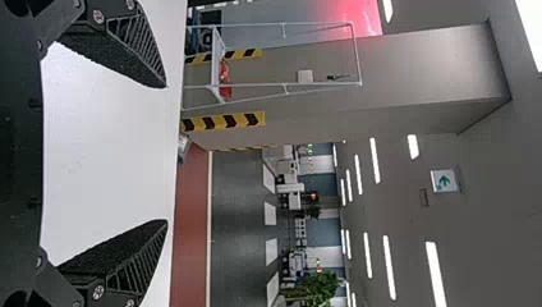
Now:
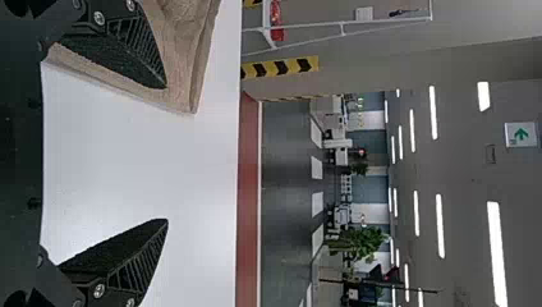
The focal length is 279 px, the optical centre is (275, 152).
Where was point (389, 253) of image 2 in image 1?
[345, 298]
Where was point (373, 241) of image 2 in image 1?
[329, 286]
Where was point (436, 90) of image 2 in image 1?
[376, 140]
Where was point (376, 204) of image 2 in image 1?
[330, 246]
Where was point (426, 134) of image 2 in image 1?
[370, 178]
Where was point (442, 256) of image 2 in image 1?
[394, 298]
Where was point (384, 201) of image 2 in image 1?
[337, 243]
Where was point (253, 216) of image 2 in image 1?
[202, 272]
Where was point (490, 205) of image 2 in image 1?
[428, 245]
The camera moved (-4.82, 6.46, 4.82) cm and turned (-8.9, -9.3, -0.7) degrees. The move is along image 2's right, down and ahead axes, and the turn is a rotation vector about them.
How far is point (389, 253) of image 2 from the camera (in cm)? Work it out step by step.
In image 1: (345, 298)
Lens distortion: small
Without the rotation = (345, 298) rotated by (8.9, 9.3, 0.7) degrees = (388, 254)
Disparity in x = 388 - 389 = -1 px, too small to triangulate
Depth: about 1185.2 cm
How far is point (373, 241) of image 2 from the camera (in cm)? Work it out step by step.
In image 1: (329, 286)
Lens distortion: small
Without the rotation = (329, 286) rotated by (8.9, 9.3, 0.7) degrees = (372, 241)
Disparity in x = 372 - 373 = -1 px, too small to triangulate
Depth: about 867.9 cm
